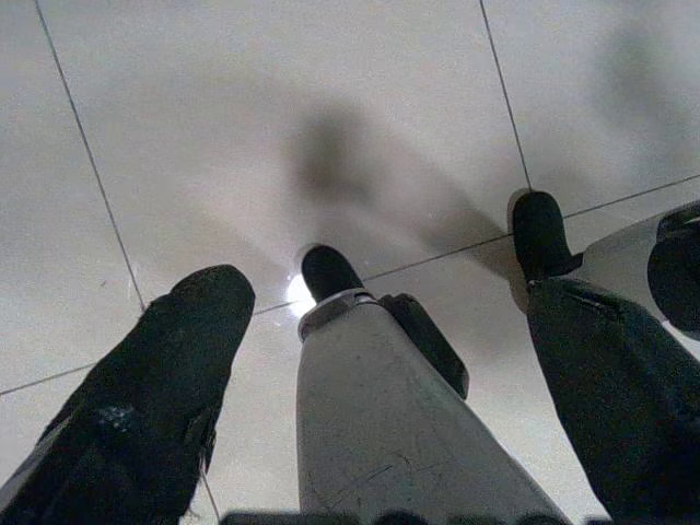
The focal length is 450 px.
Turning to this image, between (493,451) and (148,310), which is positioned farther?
(493,451)

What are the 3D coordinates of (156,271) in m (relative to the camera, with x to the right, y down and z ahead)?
(-0.262, 0.010, 0.590)

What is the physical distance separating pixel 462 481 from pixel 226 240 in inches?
20.96

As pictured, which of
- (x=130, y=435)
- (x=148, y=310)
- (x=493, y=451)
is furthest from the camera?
(x=493, y=451)

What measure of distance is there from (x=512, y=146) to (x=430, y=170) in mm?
122

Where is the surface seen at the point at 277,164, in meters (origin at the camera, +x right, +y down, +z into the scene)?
(-0.104, -0.133, 0.595)

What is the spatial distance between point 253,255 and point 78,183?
0.240 m

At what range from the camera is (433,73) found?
605 millimetres

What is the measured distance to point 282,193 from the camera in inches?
23.56

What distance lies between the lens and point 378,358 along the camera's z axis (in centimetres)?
18.1

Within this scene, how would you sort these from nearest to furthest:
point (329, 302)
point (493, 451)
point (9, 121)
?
point (493, 451)
point (329, 302)
point (9, 121)

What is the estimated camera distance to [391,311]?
0.963 ft

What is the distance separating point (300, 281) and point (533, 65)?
1.446 feet

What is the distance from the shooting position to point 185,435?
0.231ft

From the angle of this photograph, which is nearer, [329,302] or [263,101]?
[329,302]

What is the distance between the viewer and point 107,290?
1.921ft

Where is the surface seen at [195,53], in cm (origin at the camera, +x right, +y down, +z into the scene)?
(-20.7, -27.3, 57.4)

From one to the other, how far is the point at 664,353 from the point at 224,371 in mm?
76

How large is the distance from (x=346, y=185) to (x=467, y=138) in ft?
0.593

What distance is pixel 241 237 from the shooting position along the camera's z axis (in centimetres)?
59.8

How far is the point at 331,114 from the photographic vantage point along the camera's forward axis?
1.955 ft

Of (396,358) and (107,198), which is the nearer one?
(396,358)

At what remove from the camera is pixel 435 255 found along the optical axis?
2.046 ft
